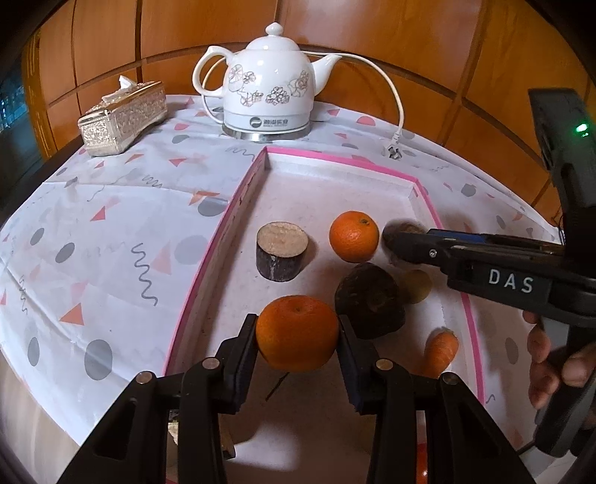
**camera to the orange at (295, 333) distance pls
(A) 2 cm (B) 9 cm (C) 5 cm**
B

**please estimate depth for the surface at (325, 417)
(A) 29 cm (B) 7 cm (C) 11 cm (D) 18 cm**
C

**Range to the pink-rimmed tray at (223, 231)?
(A) 16 cm (B) 8 cm**
A

**What is the Euclidean distance between the orange at (295, 333) and the pink-rimmed tray at (223, 231)?
(A) 10 cm (B) 15 cm**
A

**i need the depth for the surface at (267, 87)
(A) 49 cm (B) 24 cm (C) 34 cm**
B

**How far into the scene is the surface at (303, 339), counting from the camera?
(A) 17 cm (B) 9 cm**
B

**is the surface at (244, 234) nearer to camera compared to the surface at (459, 207)
(A) Yes (B) No**
A

